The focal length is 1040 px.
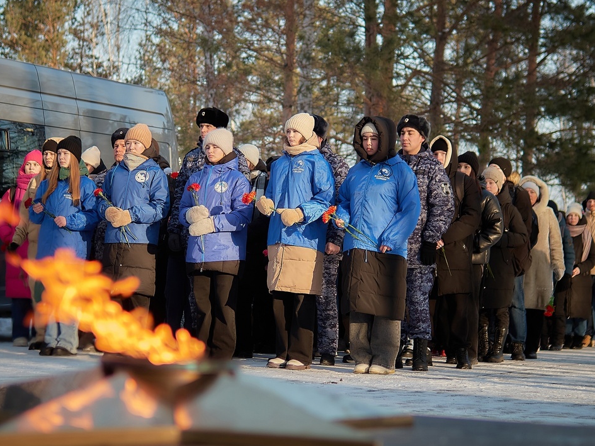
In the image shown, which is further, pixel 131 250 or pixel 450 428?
pixel 131 250

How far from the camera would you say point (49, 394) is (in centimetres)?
346

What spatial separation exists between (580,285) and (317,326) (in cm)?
498

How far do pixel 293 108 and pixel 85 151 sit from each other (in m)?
9.06

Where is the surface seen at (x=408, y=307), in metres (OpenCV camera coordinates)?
(1.02, 0.77, 9.45)

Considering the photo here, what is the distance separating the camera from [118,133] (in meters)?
11.5

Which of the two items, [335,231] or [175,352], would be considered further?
[335,231]

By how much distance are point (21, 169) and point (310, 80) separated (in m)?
9.68

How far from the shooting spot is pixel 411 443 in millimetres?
2672

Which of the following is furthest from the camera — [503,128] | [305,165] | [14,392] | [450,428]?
[503,128]

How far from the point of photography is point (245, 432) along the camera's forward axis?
8.01ft

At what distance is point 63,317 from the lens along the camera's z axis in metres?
9.55

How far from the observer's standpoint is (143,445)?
2.43 metres

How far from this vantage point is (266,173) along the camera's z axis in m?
11.7

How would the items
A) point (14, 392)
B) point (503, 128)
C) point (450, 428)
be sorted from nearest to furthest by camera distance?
point (450, 428) < point (14, 392) < point (503, 128)

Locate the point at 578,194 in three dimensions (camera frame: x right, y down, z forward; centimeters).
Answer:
(610, -63, 2257)

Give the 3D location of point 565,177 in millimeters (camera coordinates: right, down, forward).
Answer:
(5413, -915, 20972)

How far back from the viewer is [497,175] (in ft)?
37.2

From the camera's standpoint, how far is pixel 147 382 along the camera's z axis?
268 cm

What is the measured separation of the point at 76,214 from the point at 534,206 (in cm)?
594

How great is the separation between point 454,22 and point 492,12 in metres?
0.82

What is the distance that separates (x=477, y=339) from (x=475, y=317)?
574mm

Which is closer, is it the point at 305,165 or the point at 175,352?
the point at 175,352
